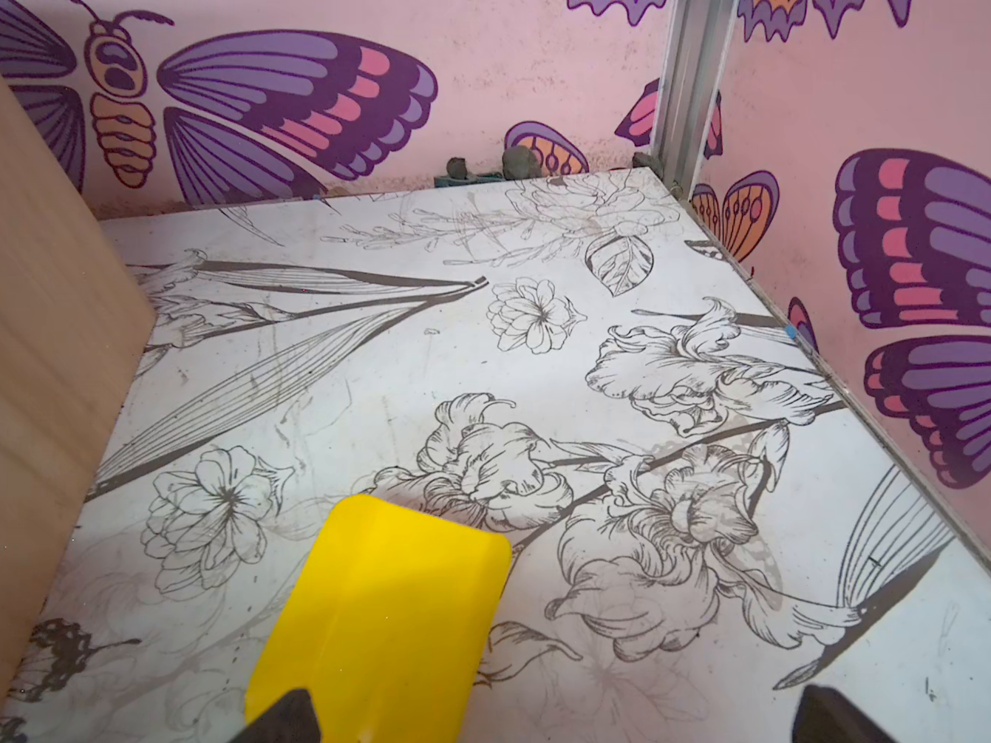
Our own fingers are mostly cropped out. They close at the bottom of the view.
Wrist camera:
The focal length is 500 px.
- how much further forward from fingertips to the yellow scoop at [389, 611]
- Approximately 0.063 m
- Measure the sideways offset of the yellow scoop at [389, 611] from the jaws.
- Left: 0.059 m
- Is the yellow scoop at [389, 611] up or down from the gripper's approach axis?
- Down
